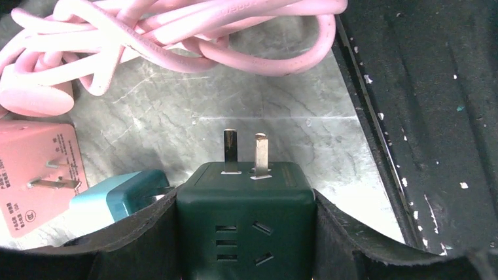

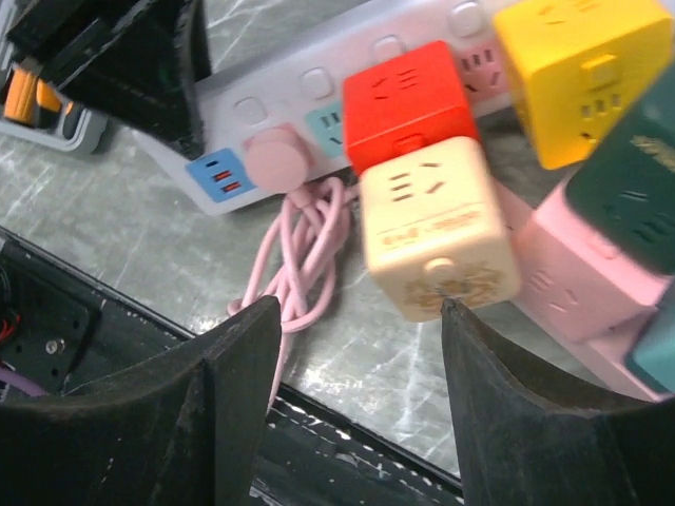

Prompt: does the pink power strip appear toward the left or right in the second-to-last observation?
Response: left

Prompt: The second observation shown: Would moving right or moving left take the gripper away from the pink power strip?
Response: left

